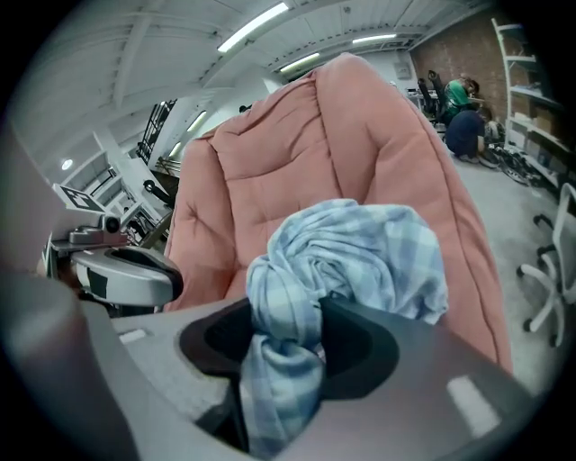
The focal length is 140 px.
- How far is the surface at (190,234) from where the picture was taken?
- 0.348 m
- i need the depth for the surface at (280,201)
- 0.380 m
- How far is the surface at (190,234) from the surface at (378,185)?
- 0.460 m
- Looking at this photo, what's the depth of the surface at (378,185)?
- 0.166 m
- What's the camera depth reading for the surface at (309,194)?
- 0.328 m
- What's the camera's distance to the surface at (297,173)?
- 0.342 m
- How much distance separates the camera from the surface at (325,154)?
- 0.298 m
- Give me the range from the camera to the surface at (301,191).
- 0.341 m
